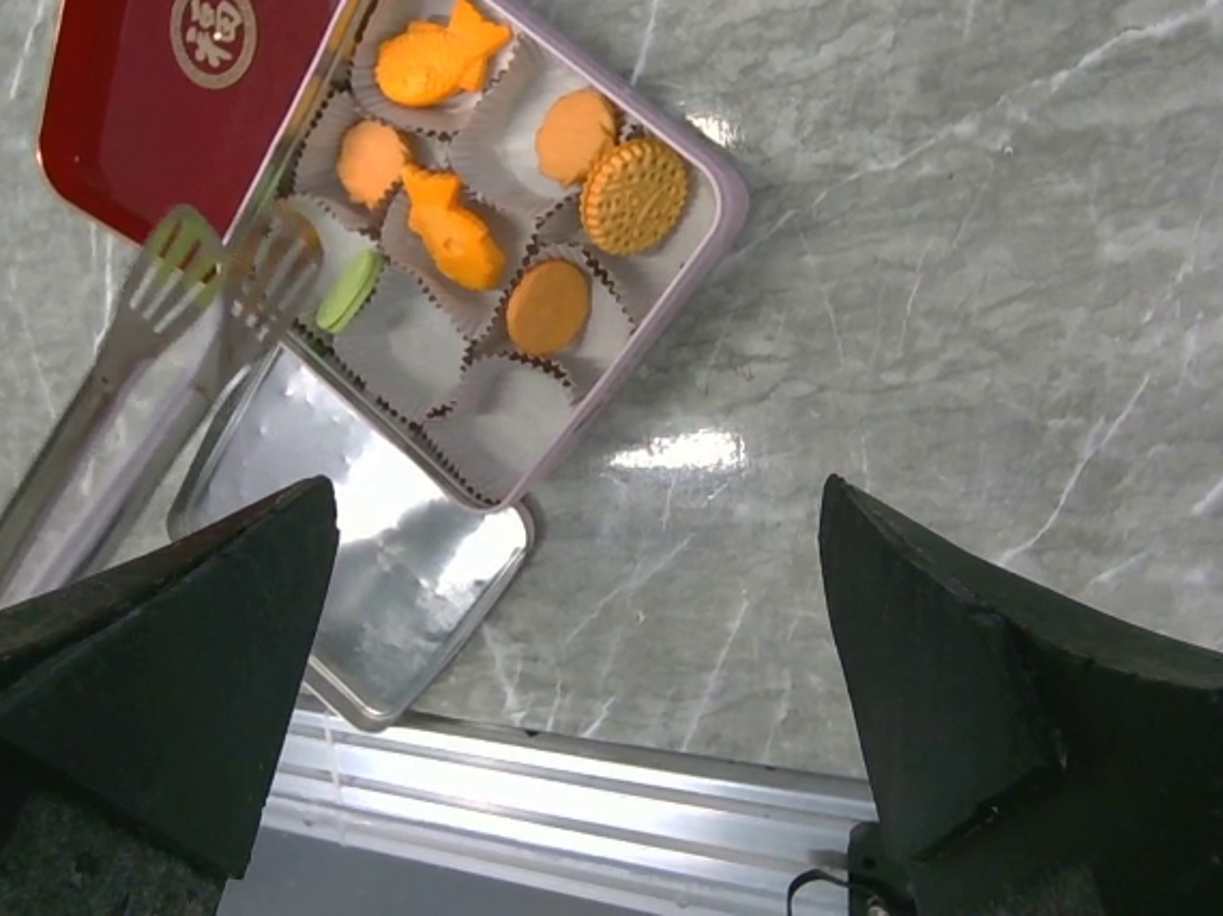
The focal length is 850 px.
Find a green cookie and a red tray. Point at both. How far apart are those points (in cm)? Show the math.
Green cookie: at (344, 290), depth ≈ 40.4 cm
Red tray: at (200, 58), depth ≈ 43.8 cm
Offset across the image ≈ 15.3 cm
Depth offset = 43.8 − 40.4 = 3.4 cm
Distance = √(offset across the image² + depth offset²) = √(15.3² + 3.4²) = 15.7 cm
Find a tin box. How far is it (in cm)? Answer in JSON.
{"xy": [728, 209], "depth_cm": 32.2}
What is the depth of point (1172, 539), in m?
0.331
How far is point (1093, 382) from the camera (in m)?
0.330
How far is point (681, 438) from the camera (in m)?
0.393
